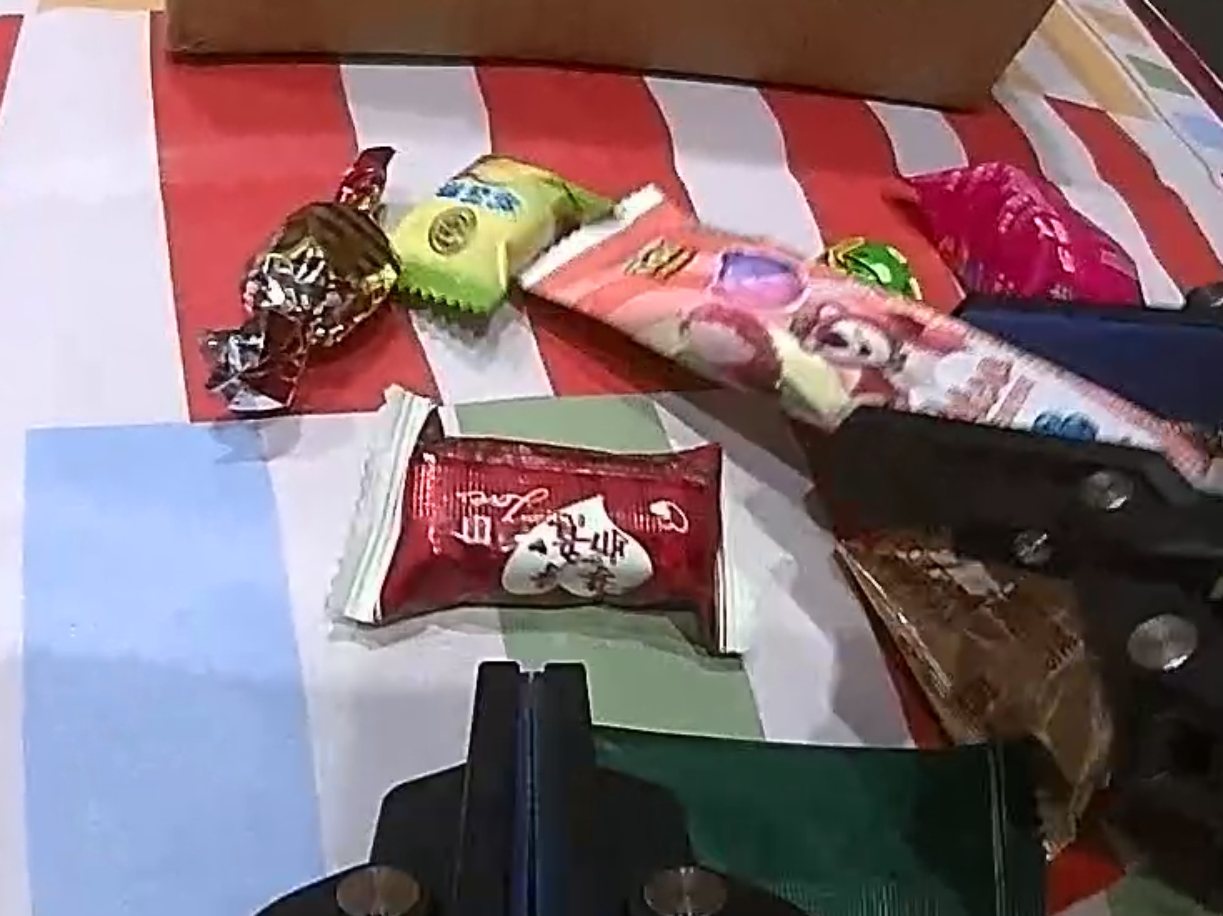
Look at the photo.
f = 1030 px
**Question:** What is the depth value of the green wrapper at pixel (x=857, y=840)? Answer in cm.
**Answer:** 13.4 centimeters

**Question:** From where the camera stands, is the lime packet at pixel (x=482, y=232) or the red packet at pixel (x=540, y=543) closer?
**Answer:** The red packet

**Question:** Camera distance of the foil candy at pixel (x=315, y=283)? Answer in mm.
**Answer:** 158 millimeters

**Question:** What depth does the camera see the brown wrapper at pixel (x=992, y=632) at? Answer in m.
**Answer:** 0.148 meters

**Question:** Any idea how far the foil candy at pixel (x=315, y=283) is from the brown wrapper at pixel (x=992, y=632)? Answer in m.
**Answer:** 0.120 meters

